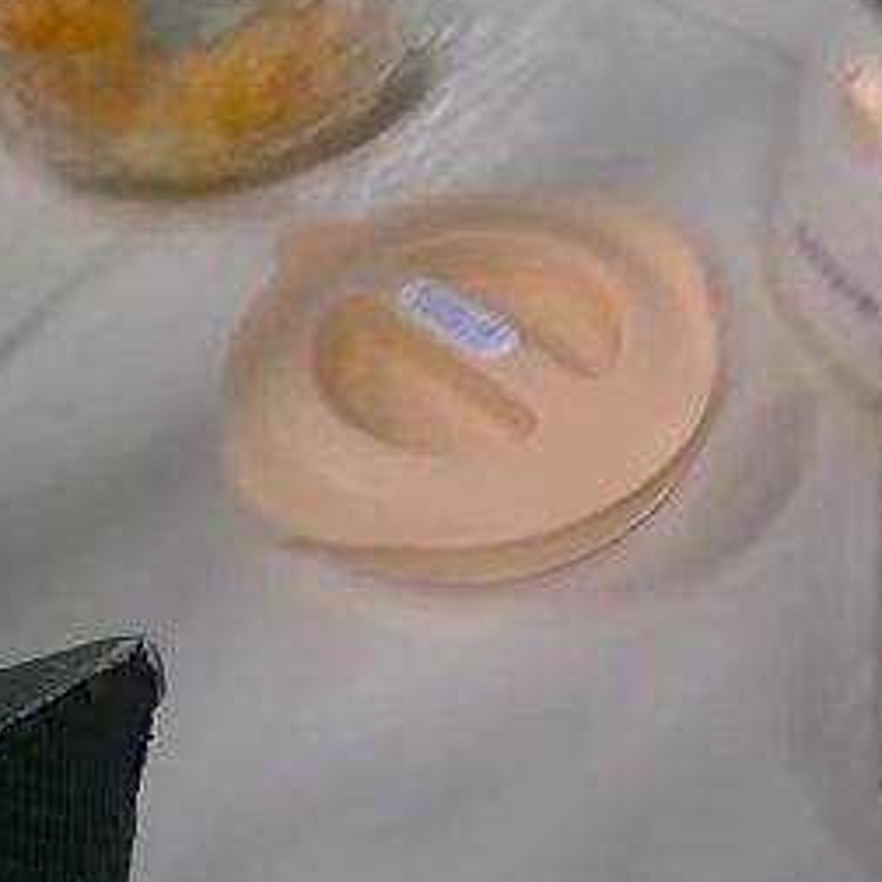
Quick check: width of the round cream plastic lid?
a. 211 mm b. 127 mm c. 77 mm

b

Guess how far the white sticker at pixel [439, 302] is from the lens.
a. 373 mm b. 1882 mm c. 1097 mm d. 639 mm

a

